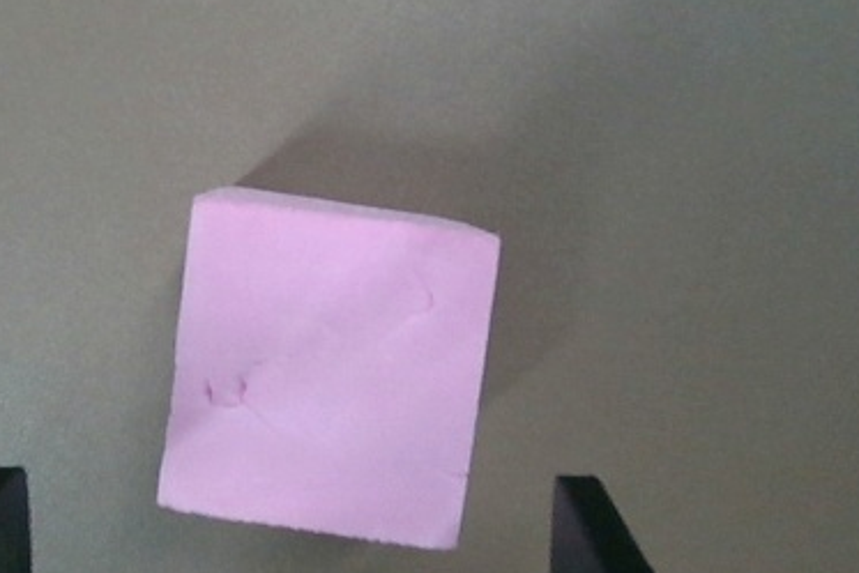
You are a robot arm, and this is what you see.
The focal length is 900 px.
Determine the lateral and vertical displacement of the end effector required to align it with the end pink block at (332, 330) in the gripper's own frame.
0.7 cm right, then 3.4 cm up.

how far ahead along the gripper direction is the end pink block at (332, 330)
Roughly 1.0 cm.

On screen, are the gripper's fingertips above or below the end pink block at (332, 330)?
Below.

